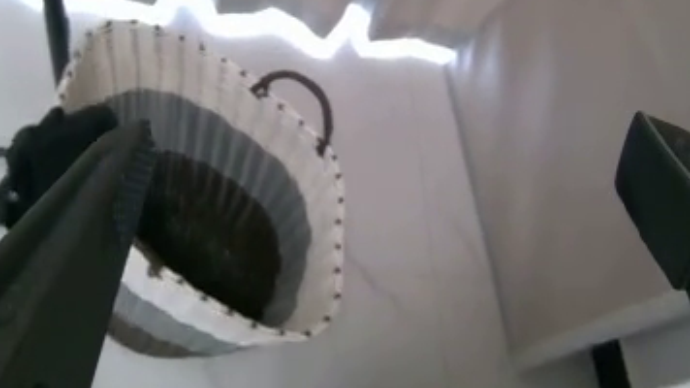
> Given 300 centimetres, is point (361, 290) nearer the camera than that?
Yes.
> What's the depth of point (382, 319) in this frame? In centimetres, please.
130.2
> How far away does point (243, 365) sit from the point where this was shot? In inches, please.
46.7
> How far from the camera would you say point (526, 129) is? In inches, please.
53.8
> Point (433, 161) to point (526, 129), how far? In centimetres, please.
23.8
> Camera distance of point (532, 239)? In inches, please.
51.8
